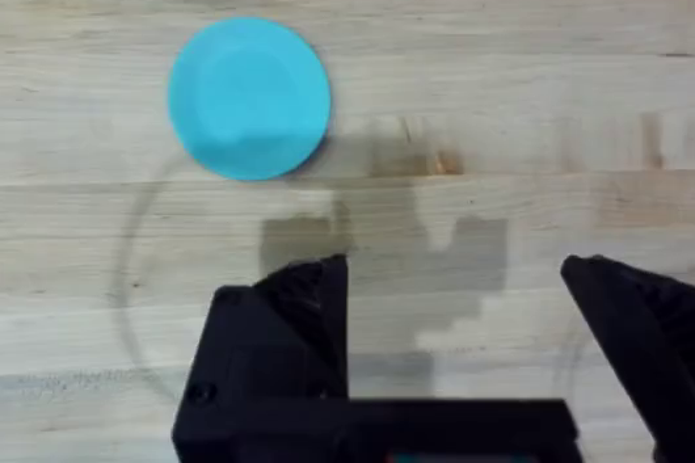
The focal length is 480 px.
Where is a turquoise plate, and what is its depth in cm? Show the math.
Pixel: (248, 99)
Endpoints: (168, 98), (331, 98)
Size in pixels = 331 − 168 = 163 px
Actual size ≈ 11.6 cm
Distance from the camera = focal length × actual size / size in pixels = 480 × 11.6 / 163 = 34.2 cm
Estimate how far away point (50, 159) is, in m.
0.34
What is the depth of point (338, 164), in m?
0.36
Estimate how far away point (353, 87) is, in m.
0.36
